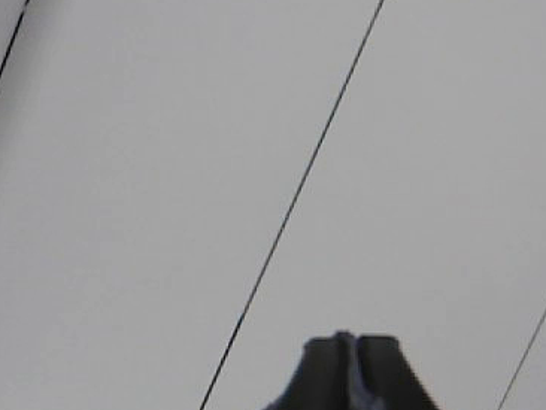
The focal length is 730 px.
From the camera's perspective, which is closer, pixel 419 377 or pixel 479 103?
pixel 479 103

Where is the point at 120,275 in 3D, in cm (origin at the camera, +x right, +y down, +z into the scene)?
(-20.3, 9.4, 101.6)

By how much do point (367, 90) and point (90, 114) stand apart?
359mm

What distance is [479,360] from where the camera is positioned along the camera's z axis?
1.060 meters

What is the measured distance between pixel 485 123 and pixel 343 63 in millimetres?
213

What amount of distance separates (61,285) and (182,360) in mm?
190

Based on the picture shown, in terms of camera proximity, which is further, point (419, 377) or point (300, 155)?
point (419, 377)

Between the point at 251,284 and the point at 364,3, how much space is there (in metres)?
0.407

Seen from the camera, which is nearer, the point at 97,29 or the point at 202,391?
the point at 97,29

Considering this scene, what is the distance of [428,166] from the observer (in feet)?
3.274

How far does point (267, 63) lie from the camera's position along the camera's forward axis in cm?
96.1

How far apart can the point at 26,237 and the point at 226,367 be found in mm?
318

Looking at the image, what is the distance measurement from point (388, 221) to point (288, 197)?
144mm

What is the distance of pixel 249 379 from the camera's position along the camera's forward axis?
1.052m

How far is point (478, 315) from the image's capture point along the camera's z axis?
104.6 centimetres

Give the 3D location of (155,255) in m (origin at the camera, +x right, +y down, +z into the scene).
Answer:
(-0.156, 0.068, 1.012)

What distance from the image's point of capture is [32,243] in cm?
100.5

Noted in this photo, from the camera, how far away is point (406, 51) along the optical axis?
3.156ft

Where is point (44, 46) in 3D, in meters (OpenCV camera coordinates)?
(-0.282, -0.196, 0.951)

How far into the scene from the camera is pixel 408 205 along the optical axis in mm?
1009

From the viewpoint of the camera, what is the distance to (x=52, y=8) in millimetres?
941
